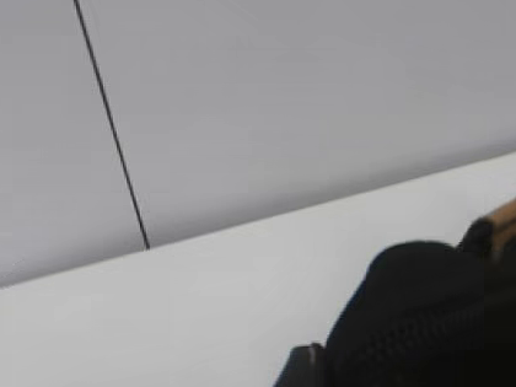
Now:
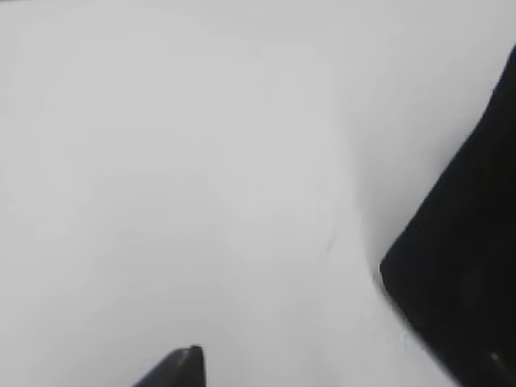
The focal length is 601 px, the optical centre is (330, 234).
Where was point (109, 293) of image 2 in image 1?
out of view
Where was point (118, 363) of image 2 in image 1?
out of view
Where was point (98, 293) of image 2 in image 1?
out of view
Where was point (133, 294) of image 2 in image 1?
out of view
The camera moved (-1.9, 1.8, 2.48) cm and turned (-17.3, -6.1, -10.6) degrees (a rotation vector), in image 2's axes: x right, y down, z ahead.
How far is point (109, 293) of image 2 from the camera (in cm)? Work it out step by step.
In image 1: out of view, so can't triangulate
Depth by eye ≈ 25.1 cm
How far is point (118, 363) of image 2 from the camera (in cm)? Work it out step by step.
In image 1: out of view, so can't triangulate
Depth by eye ≈ 23.5 cm
